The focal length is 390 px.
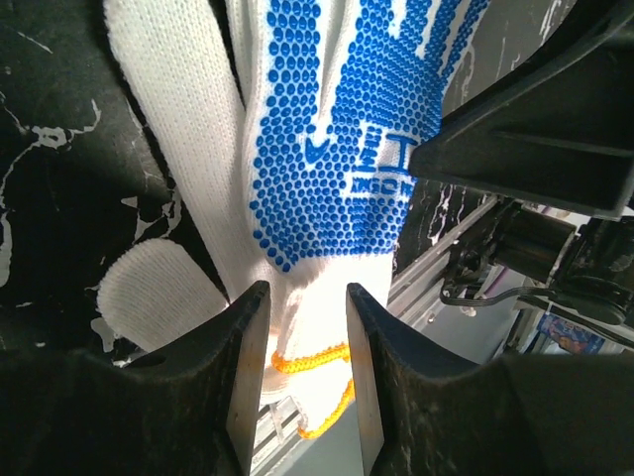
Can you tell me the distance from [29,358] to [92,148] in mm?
76

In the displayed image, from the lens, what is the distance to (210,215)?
0.412ft

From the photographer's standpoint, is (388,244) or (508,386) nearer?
(508,386)

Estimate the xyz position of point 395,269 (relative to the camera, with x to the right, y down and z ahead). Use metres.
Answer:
(0.058, 0.019, 0.263)

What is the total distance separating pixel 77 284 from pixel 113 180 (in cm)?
3.1

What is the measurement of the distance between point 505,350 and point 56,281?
3.126ft

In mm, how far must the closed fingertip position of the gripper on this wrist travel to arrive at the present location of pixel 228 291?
30

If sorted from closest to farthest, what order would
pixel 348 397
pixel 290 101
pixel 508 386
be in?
pixel 508 386
pixel 290 101
pixel 348 397

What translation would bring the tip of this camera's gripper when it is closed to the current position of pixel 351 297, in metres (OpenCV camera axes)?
(0.014, -0.001, -0.025)

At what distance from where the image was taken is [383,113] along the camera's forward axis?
0.523ft

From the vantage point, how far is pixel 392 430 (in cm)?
6.5

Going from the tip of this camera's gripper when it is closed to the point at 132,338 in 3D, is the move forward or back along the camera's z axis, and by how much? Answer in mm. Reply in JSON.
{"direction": "back", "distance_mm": 30}

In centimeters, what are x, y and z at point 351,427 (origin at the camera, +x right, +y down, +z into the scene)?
(3.5, 15.5, 32.1)

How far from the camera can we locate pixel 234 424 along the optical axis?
79 millimetres

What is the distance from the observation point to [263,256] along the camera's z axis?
0.14m

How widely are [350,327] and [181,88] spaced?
86 mm

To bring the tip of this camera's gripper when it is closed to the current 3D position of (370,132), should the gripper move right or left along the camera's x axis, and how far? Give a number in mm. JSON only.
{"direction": "right", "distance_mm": 26}

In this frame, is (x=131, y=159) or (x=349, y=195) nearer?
(x=131, y=159)

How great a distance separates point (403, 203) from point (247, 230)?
78 millimetres

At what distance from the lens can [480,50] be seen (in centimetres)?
22.4

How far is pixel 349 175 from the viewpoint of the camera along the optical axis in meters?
0.15

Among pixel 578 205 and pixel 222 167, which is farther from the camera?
pixel 578 205

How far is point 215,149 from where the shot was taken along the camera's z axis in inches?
4.55

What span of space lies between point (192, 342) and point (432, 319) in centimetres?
31.7

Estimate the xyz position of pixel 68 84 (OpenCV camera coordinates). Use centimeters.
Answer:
(-5.5, -3.6, 8.7)

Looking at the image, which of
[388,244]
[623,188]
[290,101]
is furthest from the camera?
[388,244]

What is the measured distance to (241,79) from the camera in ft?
0.38
